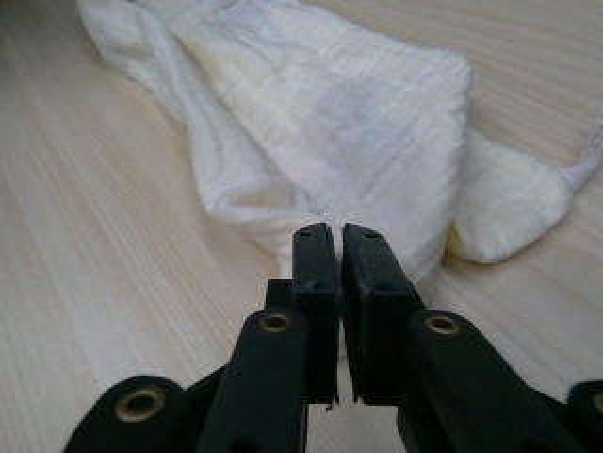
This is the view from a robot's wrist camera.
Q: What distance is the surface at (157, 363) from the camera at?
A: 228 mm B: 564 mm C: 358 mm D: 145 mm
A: D
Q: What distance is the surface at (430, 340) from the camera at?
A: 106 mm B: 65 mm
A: B
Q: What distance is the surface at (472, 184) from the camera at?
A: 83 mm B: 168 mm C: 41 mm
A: B
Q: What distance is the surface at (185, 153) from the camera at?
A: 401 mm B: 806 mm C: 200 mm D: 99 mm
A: C
